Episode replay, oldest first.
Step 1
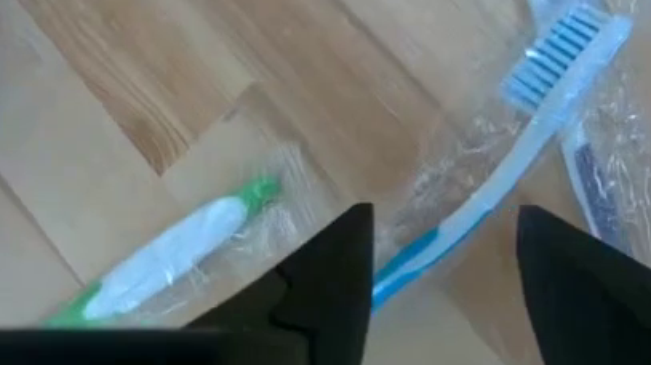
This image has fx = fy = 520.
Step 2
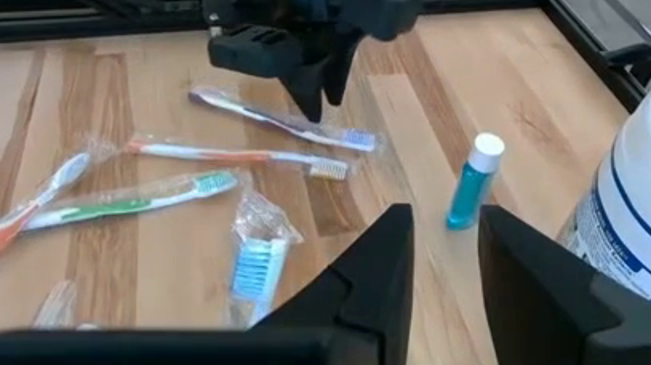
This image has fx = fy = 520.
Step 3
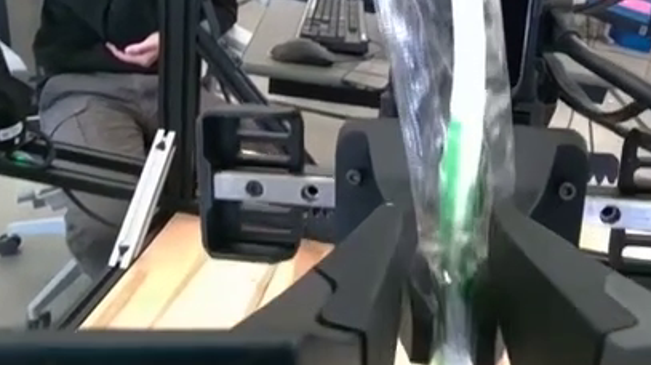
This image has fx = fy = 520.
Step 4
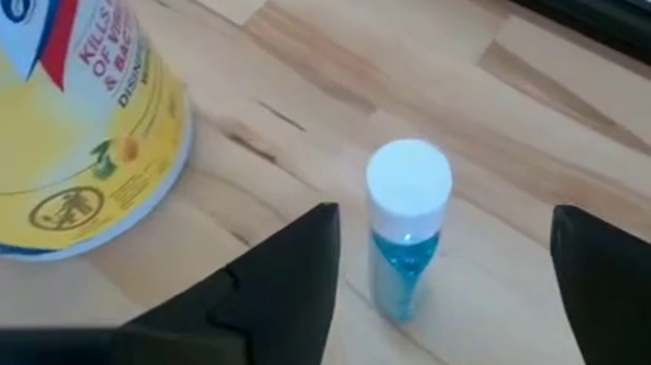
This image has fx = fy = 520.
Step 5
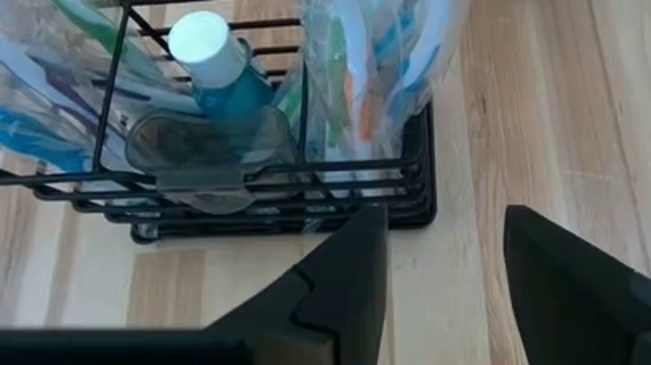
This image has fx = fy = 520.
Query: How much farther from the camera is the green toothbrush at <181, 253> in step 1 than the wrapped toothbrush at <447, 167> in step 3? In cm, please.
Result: 5.7 centimeters.
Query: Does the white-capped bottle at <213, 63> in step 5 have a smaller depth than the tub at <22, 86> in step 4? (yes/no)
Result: No.
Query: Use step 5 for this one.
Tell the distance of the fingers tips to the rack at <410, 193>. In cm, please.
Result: Roughly 10.4 centimeters.
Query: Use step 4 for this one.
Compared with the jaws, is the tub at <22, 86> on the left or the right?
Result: Left.
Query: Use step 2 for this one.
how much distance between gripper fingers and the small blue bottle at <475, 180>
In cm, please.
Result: Roughly 28.4 centimeters.
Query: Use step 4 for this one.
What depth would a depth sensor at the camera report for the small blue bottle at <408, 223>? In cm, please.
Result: Roughly 13.3 centimeters.
